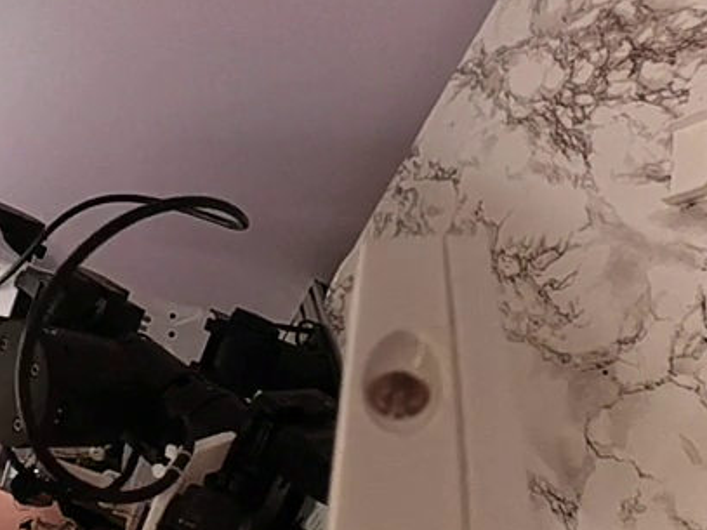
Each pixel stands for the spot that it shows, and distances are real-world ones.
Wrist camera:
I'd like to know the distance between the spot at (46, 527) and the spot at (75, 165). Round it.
approx. 340 centimetres
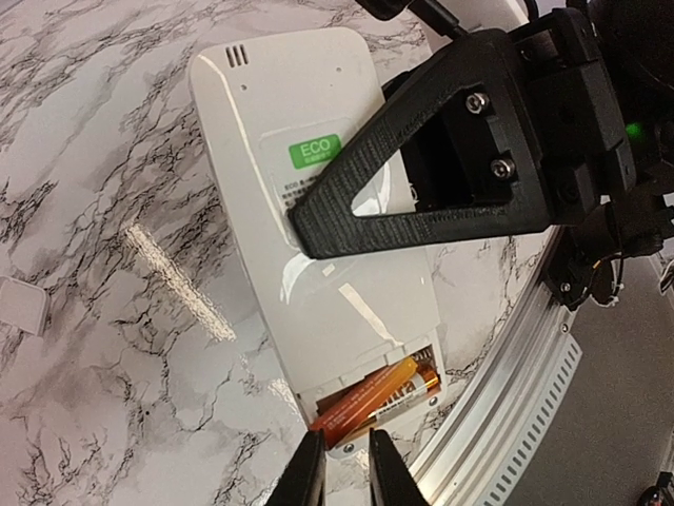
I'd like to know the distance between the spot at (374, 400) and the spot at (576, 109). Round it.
approx. 11 centimetres
